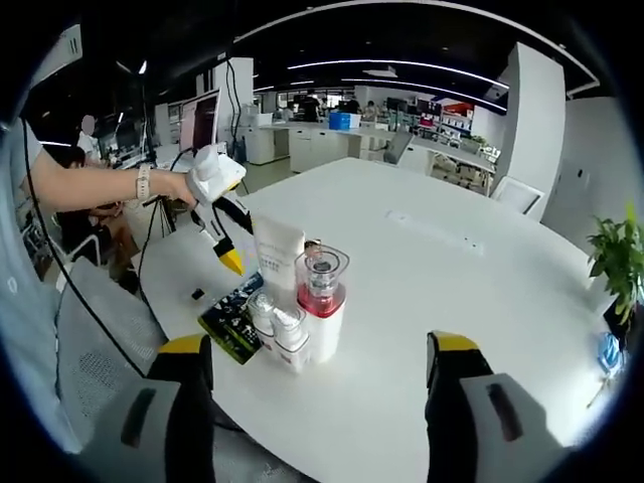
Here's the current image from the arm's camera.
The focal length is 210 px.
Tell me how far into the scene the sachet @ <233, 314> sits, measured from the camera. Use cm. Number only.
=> 29.7
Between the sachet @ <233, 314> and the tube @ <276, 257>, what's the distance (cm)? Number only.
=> 17.8
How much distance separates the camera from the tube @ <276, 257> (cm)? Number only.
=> 18.5
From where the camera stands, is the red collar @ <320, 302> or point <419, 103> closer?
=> red collar @ <320, 302>
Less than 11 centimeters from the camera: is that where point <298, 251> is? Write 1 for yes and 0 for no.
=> 0
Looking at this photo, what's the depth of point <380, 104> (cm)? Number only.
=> 469.7
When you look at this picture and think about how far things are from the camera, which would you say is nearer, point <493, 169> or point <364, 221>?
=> point <364, 221>
